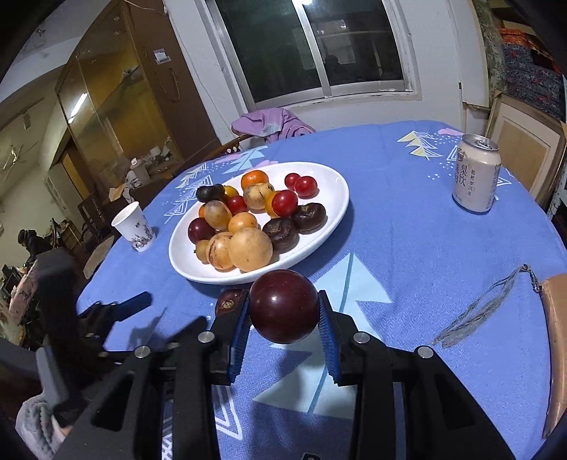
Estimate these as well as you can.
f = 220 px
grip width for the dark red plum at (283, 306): 0.036 m
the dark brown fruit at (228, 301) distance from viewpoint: 0.202 m
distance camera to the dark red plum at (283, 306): 0.099 m
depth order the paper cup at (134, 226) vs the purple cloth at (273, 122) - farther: the purple cloth
